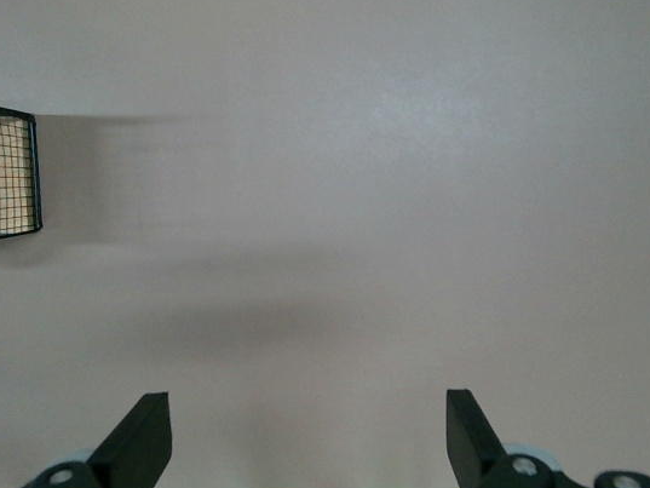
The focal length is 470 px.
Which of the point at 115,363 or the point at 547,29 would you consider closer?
the point at 547,29

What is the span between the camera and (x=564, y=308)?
64.1 cm

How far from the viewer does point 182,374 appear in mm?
679

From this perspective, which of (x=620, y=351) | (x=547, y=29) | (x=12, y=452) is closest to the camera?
(x=547, y=29)

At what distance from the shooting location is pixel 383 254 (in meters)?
0.641

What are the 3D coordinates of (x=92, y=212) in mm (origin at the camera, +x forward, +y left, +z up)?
(648, 318, 44)

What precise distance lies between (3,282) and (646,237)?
0.895 metres

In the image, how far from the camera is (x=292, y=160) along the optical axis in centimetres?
62.6

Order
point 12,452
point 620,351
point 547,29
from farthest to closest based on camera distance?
point 12,452, point 620,351, point 547,29

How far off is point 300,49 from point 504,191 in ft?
1.083

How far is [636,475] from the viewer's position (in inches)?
3.80

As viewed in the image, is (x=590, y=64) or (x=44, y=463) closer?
(x=590, y=64)

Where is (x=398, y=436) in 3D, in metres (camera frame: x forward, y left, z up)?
(0.680, -0.107, -0.277)

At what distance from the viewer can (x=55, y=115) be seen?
62.9 centimetres

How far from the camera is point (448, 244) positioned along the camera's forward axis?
0.635 m

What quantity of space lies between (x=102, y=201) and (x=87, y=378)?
256 mm

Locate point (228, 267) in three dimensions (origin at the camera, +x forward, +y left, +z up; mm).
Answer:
(652, 133, -31)

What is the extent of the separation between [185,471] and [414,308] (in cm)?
41.3

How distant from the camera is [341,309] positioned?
655mm

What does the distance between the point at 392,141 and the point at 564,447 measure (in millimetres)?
506

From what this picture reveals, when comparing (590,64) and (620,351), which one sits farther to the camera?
(620,351)

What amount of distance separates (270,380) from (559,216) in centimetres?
46.2

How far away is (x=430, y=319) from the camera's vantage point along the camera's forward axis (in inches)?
25.66
